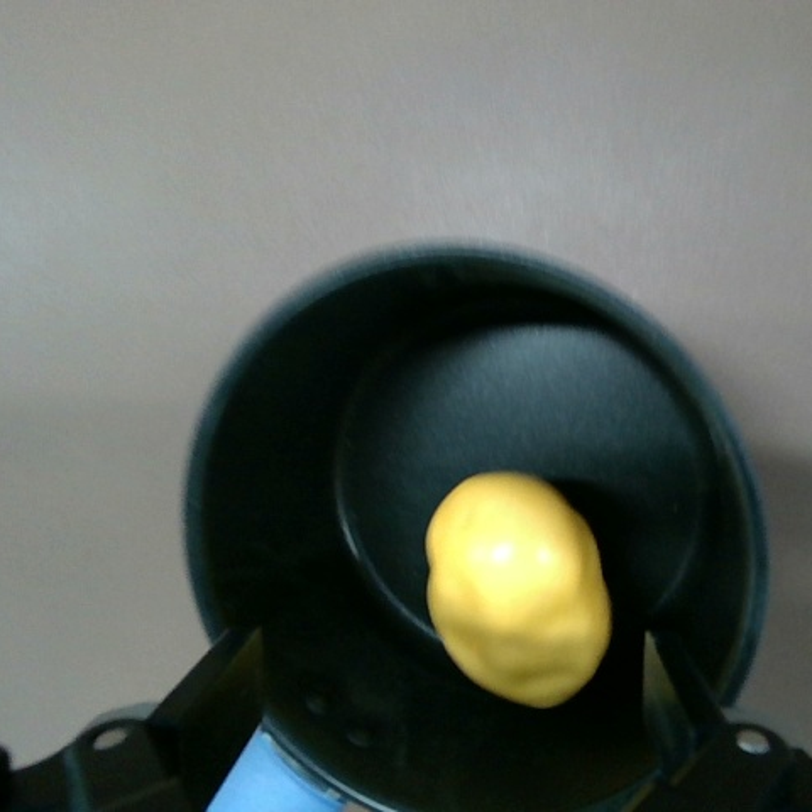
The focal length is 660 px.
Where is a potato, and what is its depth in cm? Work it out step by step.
Location: (516, 586)
Endpoints: (514, 473), (522, 703)
Size in the image = √((522 - 514)² + (703 - 473)²) = 230 px
Actual size ≈ 7.6 cm
Distance from the camera = focal length · actual size / size in the image = 660 · 7.6 / 230 = 21.8 cm
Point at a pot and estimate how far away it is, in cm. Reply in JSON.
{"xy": [516, 408], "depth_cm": 25.1}
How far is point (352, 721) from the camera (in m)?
0.22
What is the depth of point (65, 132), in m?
0.31
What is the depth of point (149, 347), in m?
0.31
